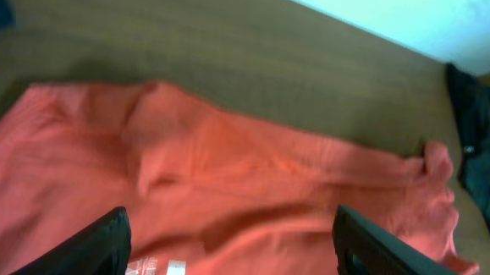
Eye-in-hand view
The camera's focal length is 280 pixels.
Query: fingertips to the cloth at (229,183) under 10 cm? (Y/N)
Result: N
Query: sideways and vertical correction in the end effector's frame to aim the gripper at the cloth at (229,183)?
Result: left: 0.2 cm, then down: 11.3 cm
